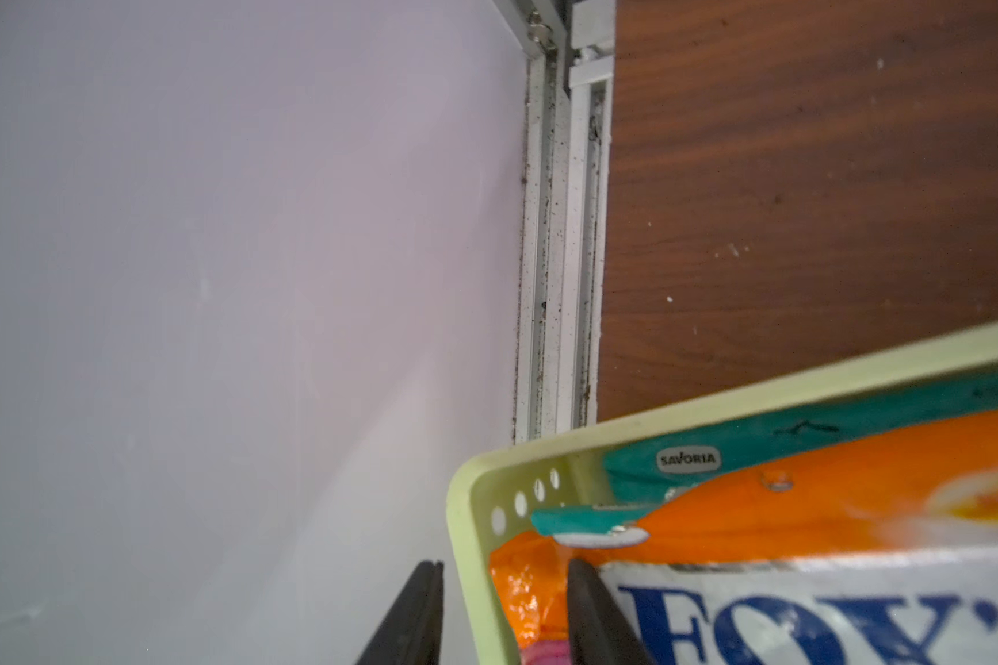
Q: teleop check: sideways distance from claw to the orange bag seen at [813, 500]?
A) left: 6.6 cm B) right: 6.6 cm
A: B
